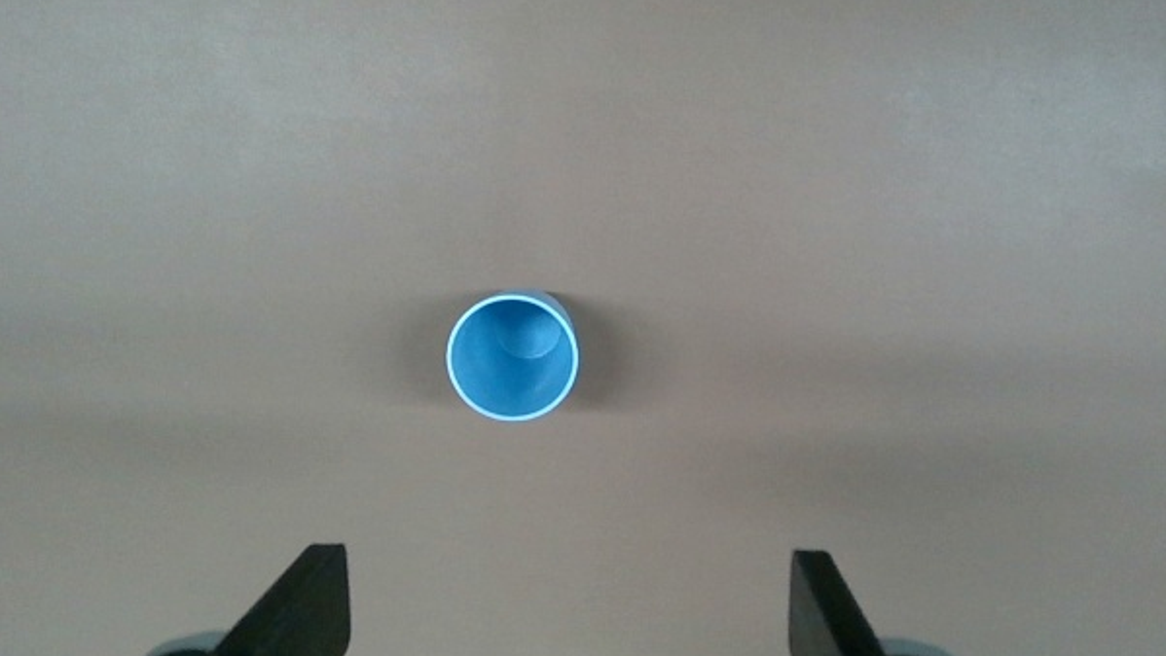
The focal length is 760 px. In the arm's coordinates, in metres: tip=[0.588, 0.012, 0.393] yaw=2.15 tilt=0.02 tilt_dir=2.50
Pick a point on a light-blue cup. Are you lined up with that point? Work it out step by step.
Light-blue cup: at (514, 341)
Spot straight below the gripper: (598, 313)
Error right in the picture ≈ -0.062 m
Error up in the picture ≈ -0.019 m
Picture right, in the arm's axes = (cos(yaw), sin(yaw)) = (cos(2.15), sin(2.15)) = (-0.547, 0.837)
Picture up, in the arm's axes = (-sin(yaw), cos(yaw)) = (-0.837, -0.547)
Move = error right · picture right + error up · picture up = -0.062 · (-0.547, 0.837) + (-0.019) · (-0.837, -0.547) = (0.050, -0.042) m
Target = tip + move = (0.588, 0.012) + (0.050, -0.042) = (0.638, -0.030) m
Length of the move = √(0.050² + (-0.042)²) = 0.065 m
Lined up (within 0.02 m)? 0.065 ≥ 0.02, so no
